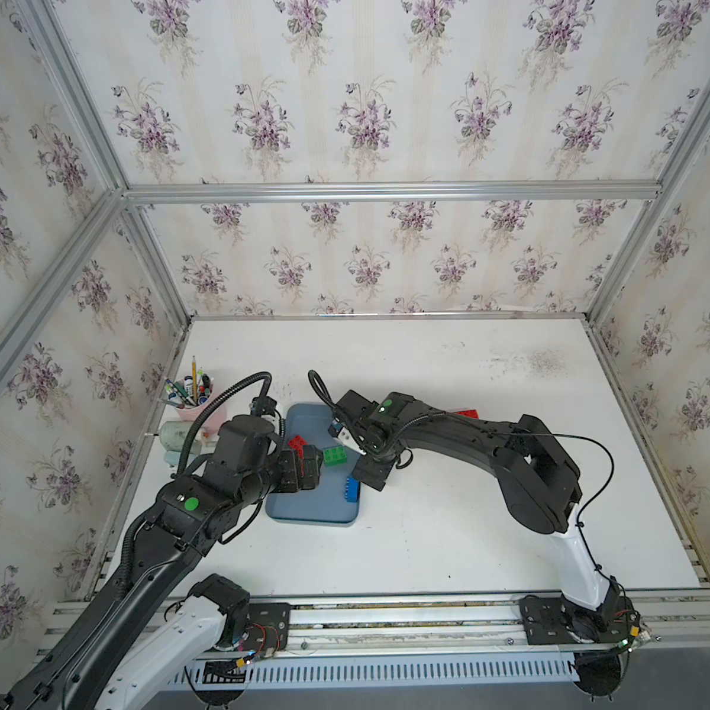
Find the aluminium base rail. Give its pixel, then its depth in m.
(440, 642), 0.740 m
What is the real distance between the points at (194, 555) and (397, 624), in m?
0.445
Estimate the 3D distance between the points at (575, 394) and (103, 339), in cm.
111.5
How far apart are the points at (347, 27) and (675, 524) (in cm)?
114.1
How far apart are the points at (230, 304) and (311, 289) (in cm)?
24.2
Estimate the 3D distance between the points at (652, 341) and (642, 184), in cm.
36.5
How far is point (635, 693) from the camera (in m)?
0.697
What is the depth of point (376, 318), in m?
1.273
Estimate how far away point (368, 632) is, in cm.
74.9
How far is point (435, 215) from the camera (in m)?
1.062
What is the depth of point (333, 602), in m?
0.785
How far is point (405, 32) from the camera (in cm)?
78.0
